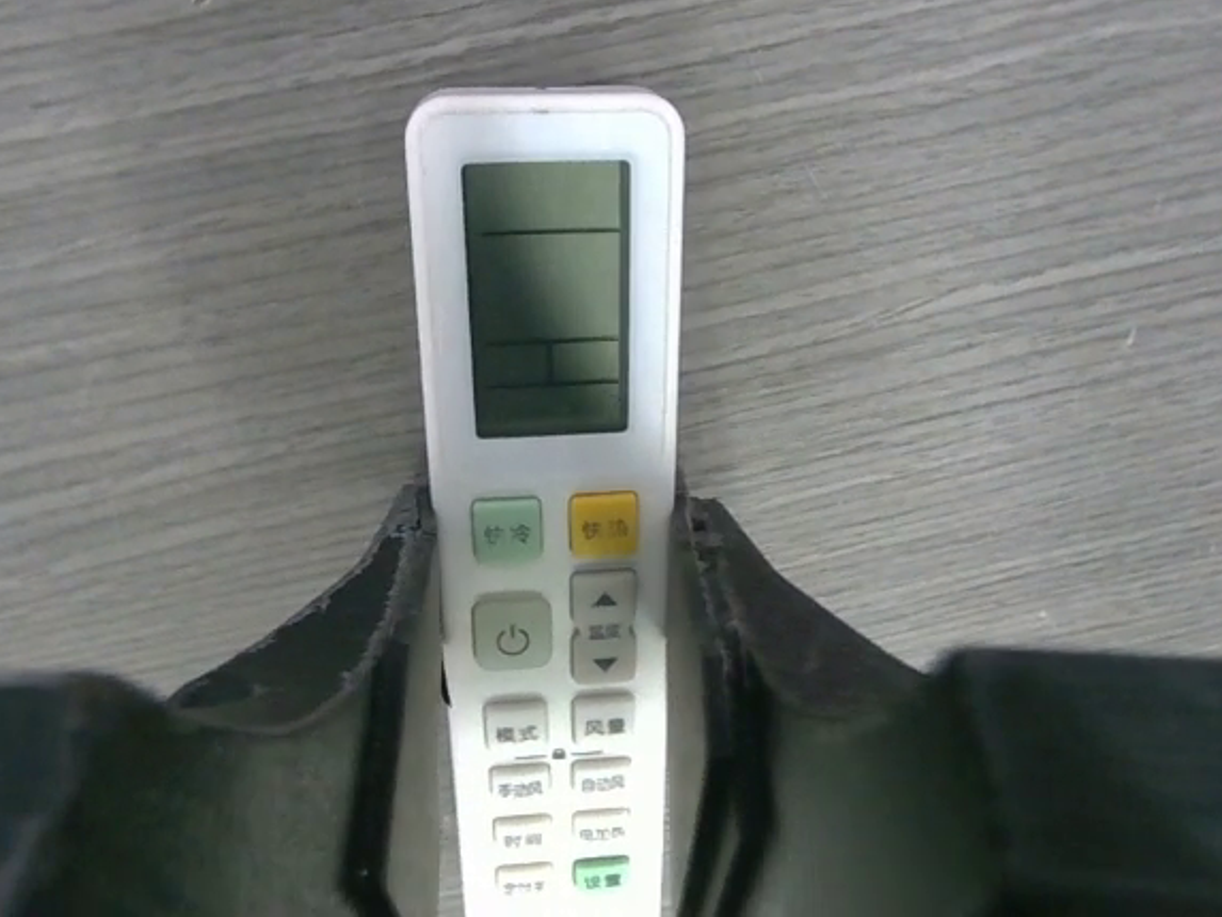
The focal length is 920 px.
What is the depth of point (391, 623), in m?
0.098
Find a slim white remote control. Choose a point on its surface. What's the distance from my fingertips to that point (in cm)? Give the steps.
Where the fingertips would meet: pixel (573, 521), depth ≈ 14.9 cm
Slim white remote control: pixel (538, 165), depth ≈ 11.4 cm
Forward = object depth - fingertip depth = 11.4 - 14.9 = -3.5 cm
Right of the fingertips ≈ -0.4 cm
Down from the fingertips ≈ -4.8 cm
Total distance = √(forward² + right² + down²) = √((-3.5)² + (-0.4)² + (-4.8)²) = 6.0 cm
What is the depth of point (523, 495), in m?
0.131
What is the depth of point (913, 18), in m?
0.134
